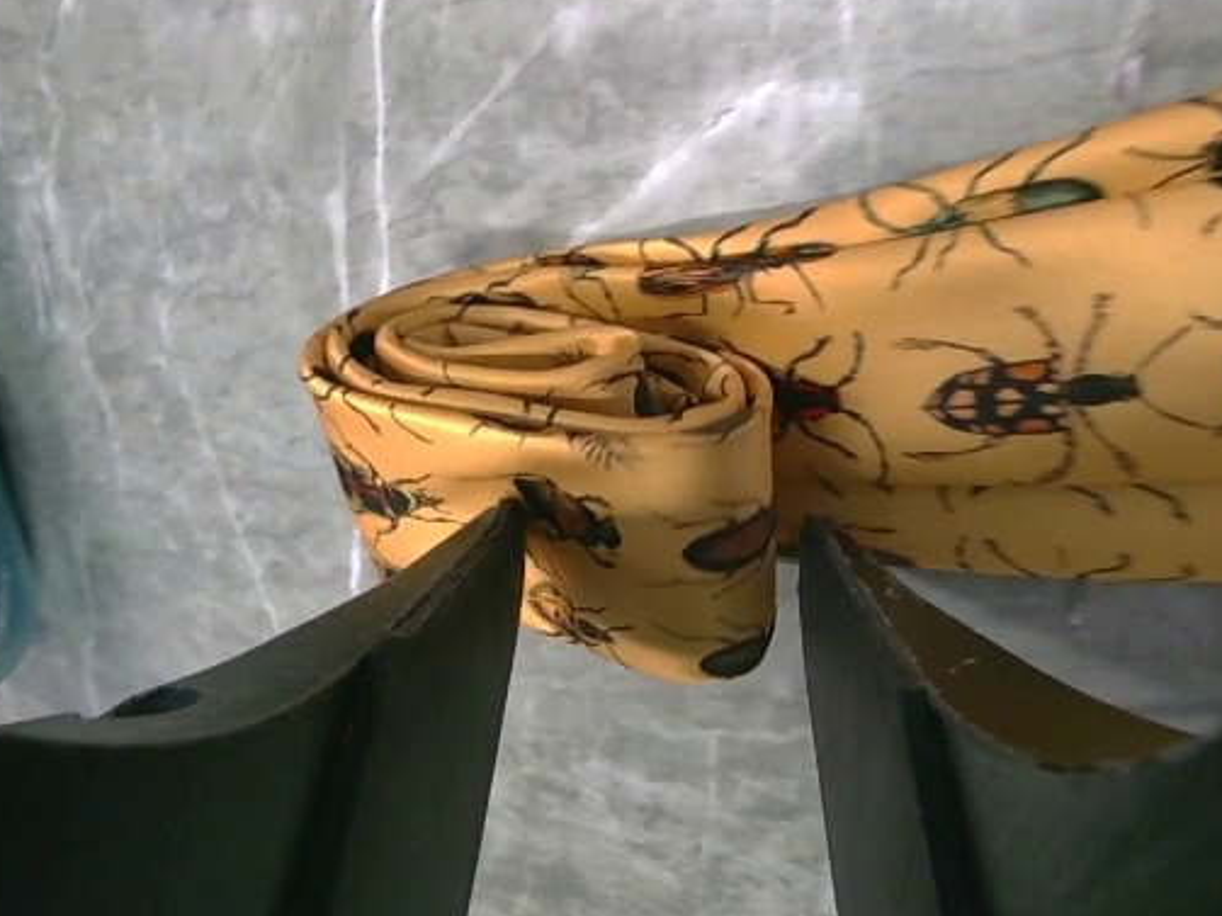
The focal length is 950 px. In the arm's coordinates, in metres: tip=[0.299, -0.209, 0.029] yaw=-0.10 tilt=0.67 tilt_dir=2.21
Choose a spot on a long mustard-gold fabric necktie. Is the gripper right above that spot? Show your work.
Long mustard-gold fabric necktie: pixel (1164, 341)
Going straight down, the gripper lands at: (661, 532)
Error right in the picture ≈ 0.065 m
Error up in the picture ≈ 0.042 m
Picture right, in the arm's axes = (cos(yaw), sin(yaw)) = (cos(-0.10), sin(-0.10)) = (0.995, -0.100)
Picture up, in the arm's axes = (-sin(yaw), cos(yaw)) = (0.100, 0.995)
Move = error right * picture right + error up * picture up = 0.065 * (0.995, -0.100) + 0.042 * (0.100, 0.995) = (0.069, 0.035) m
Target = tip + move = (0.299, -0.209) + (0.069, 0.035) = (0.368, -0.174) m
Distance to move = sqrt(0.069^2 + 0.035^2) = 0.077 m
Lined up (within 0.02 m)? 0.077 >= 0.02, so no
